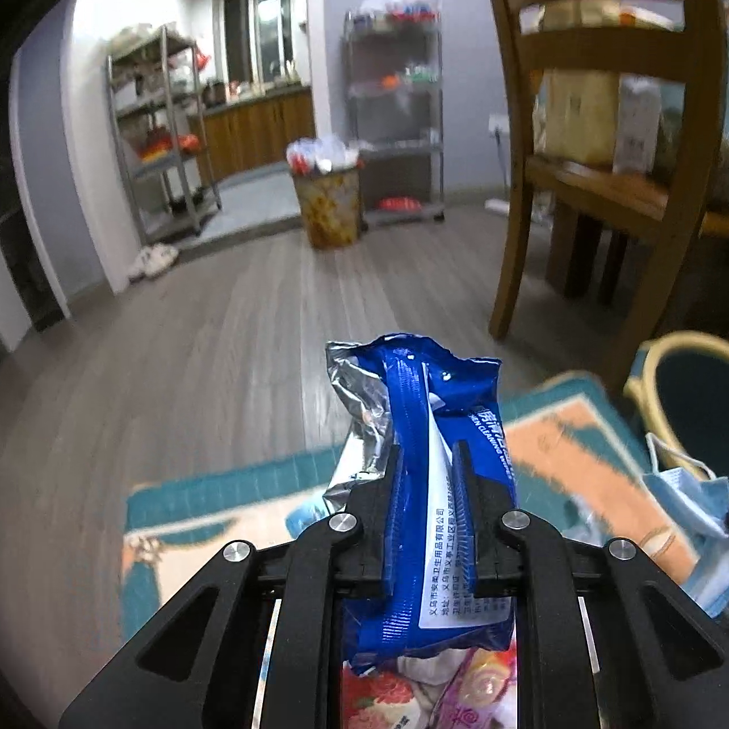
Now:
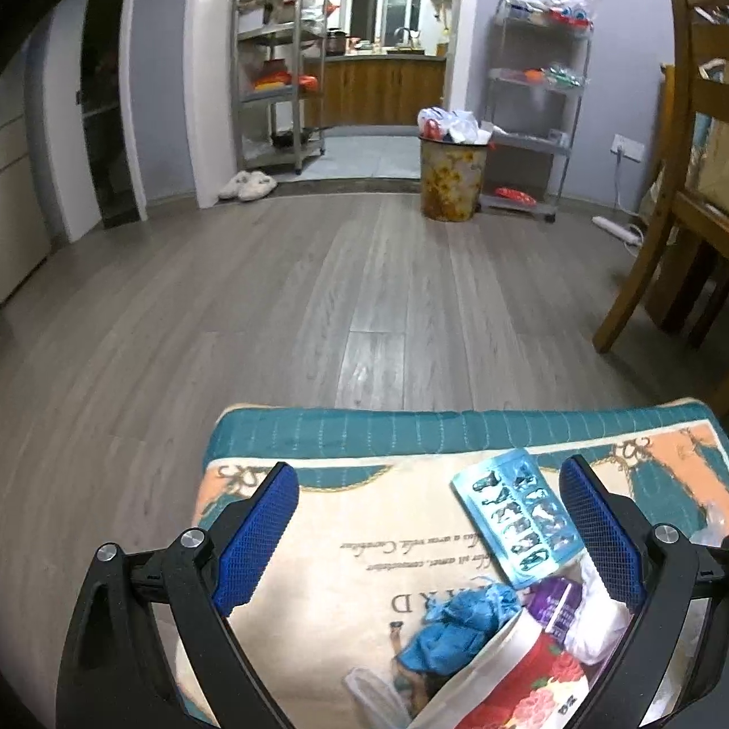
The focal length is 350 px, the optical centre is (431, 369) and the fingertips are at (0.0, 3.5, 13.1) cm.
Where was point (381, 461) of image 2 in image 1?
[232, 513]
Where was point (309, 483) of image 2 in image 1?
[186, 542]
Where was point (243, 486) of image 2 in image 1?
[145, 553]
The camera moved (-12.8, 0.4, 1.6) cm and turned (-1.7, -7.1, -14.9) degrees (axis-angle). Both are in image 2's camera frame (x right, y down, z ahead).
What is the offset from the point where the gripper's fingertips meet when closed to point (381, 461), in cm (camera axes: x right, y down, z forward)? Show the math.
Same point in image 1: (232, 513)
Lens distortion: too large to triangulate
Depth: about 25.5 cm
Right of the camera: about -3.8 cm
Down from the camera: about 6.9 cm
From the fingertips = (right, down, depth) - fingertips = (-3.8, 6.9, 25.5) - (0.0, 3.5, 13.1) = (-3.8, 3.4, 12.4) cm
Between the fingers? no
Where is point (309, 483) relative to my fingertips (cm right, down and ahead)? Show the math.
Same point in image 1: (186, 542)
Lens distortion: too large to triangulate
Depth: about 23.6 cm
Right of the camera: about -9.0 cm
Down from the camera: about 8.4 cm
From the fingertips = (right, down, depth) - fingertips = (-9.0, 8.4, 23.6) - (0.0, 3.5, 13.1) = (-9.0, 4.9, 10.5) cm
Between the fingers? no
